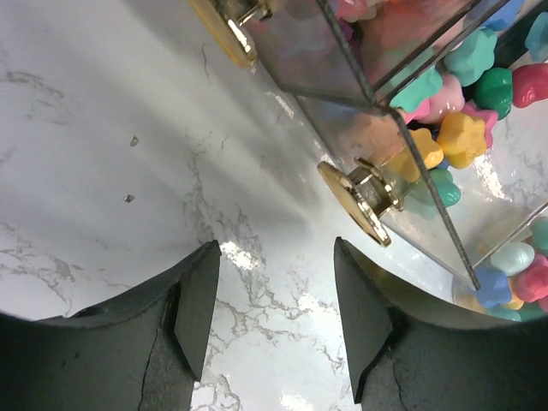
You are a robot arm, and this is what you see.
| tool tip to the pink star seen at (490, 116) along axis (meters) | 0.04 |
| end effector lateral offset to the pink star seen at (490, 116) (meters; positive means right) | +0.09 |
